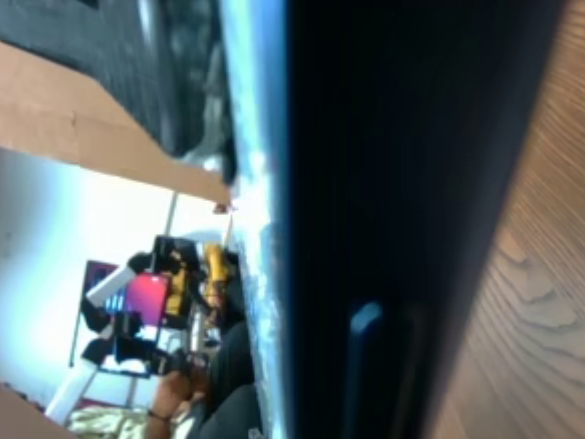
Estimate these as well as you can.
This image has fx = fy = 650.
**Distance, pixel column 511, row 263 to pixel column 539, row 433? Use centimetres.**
It's about 11.5 centimetres.

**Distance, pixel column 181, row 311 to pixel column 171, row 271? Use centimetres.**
It's about 30.4 centimetres.

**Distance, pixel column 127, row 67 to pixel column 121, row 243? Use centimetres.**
It's about 399.7 centimetres.

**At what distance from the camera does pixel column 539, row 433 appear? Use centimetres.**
I'd estimate 34.2 centimetres.

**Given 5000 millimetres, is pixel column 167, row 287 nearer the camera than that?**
yes

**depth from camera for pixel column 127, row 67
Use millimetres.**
Roughly 65 millimetres.

